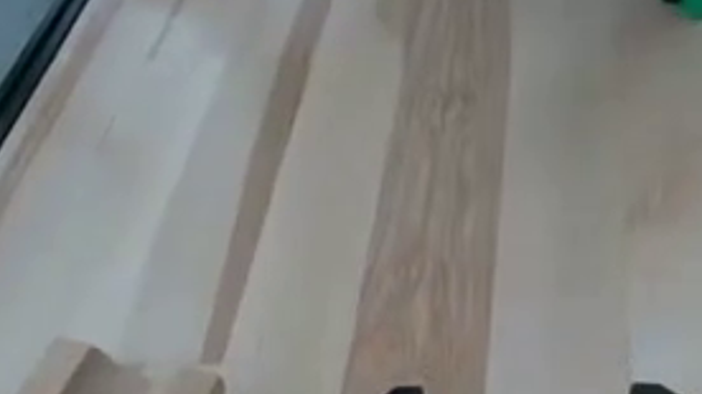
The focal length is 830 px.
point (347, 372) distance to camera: 26 centimeters
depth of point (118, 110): 40 centimeters
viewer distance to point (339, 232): 31 centimeters
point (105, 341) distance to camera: 30 centimeters
